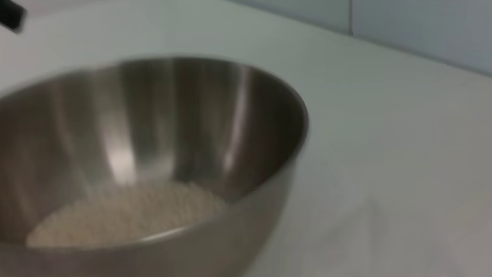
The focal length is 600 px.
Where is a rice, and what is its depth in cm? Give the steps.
Position in the image: (129, 212)
Endpoints: (28, 234), (218, 196)
Span in pixels = √((218 - 28)² + (234 - 196)²) = 194 px
Physical span ≈ 12.5 cm
Distance = focal length · physical span / span in pixels = 600 · 12.5 / 194 = 38.7 cm
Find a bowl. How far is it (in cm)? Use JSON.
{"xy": [139, 109], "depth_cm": 46.0}
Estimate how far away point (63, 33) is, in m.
0.789
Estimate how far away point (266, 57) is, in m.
0.680
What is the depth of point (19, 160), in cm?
40.3
